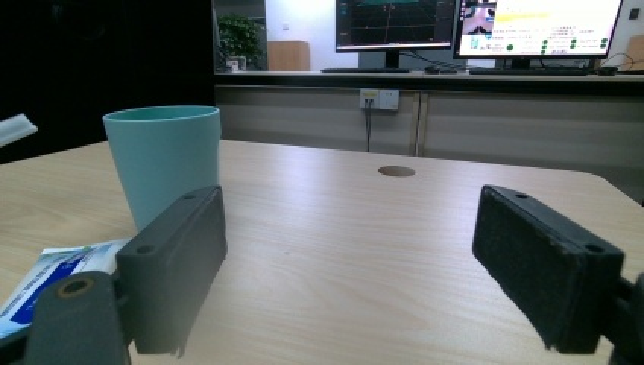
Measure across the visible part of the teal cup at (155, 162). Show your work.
True size ≈ 7.5 cm
Edges: (119, 173), (218, 145)
Apparent size = sqrt((218 - 119)^2 + (173 - 145)^2) = 103 px
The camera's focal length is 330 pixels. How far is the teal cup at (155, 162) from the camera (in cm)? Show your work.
Distance = focal length * true size / apparent size = 330 * 7.5 / 103 = 24.0 cm
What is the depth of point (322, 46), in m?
3.206
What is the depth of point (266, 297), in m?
0.205
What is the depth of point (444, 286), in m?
0.214
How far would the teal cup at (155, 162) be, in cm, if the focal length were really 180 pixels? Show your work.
Distance = focal length * true size / apparent size = 180 * 7.5 / 103 = 13.1 cm
